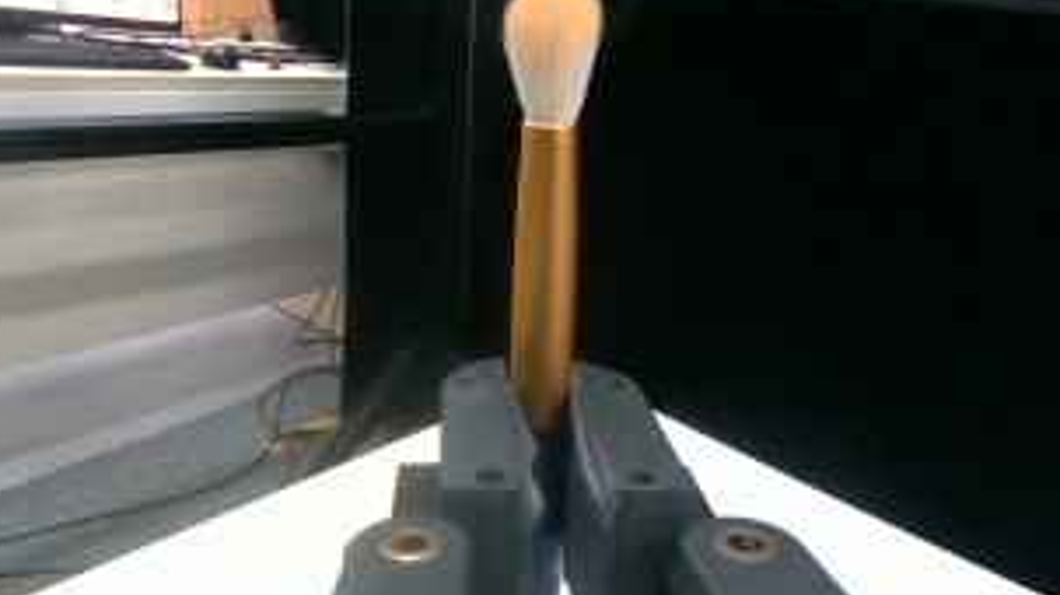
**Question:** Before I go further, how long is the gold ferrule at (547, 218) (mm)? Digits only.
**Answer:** 37

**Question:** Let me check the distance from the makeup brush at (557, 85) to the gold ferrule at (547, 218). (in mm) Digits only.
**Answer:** 15

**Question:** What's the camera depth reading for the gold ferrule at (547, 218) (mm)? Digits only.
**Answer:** 92

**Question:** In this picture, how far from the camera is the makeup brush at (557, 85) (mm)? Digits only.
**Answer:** 89

